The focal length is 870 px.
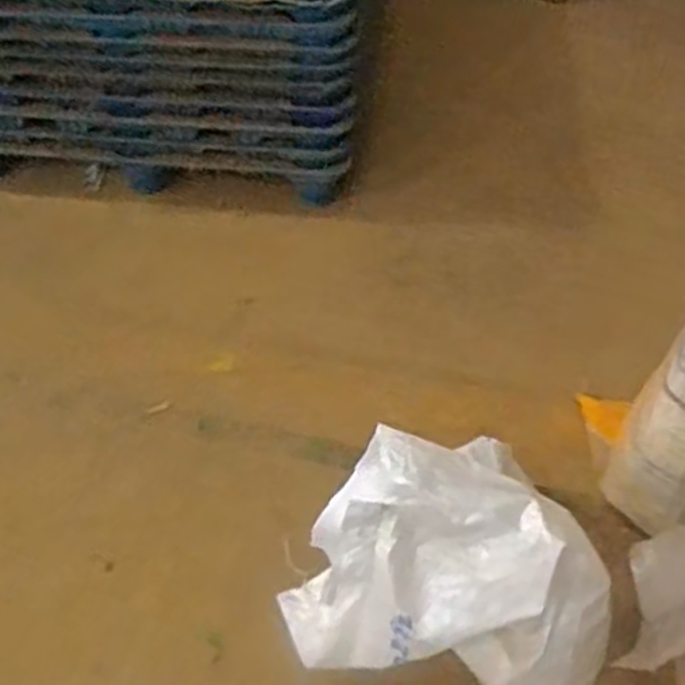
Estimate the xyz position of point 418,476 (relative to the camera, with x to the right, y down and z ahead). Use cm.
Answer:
(9.4, 16.7, 112.0)

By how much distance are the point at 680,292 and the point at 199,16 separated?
3.626ft

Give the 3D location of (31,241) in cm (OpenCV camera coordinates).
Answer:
(-74.7, -24.3, 202.6)

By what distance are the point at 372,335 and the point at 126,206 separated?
0.703 meters

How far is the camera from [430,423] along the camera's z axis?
1735 millimetres

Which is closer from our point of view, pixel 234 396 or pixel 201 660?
pixel 201 660

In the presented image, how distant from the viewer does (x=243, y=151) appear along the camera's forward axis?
73.52 inches

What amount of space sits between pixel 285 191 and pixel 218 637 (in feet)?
3.210

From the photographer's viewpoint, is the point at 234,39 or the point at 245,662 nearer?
the point at 245,662

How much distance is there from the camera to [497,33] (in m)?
2.493

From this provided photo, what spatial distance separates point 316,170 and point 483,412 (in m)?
0.637

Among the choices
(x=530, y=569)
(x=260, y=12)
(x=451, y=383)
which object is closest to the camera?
(x=530, y=569)

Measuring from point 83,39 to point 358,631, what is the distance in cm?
123.7

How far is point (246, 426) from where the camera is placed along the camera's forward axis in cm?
163.9

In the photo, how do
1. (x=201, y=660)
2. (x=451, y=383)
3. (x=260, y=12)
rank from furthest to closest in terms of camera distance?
(x=451, y=383) > (x=260, y=12) > (x=201, y=660)

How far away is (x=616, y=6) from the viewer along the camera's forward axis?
2.535m

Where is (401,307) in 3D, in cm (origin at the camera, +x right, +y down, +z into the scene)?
(12.4, -7.6, 184.8)

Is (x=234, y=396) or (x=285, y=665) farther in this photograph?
(x=234, y=396)

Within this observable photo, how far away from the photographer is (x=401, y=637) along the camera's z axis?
3.749 feet

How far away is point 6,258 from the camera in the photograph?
2.003 metres

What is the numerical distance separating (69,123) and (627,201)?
1.254 meters

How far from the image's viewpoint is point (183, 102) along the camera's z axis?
182.4 cm

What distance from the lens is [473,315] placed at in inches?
72.36
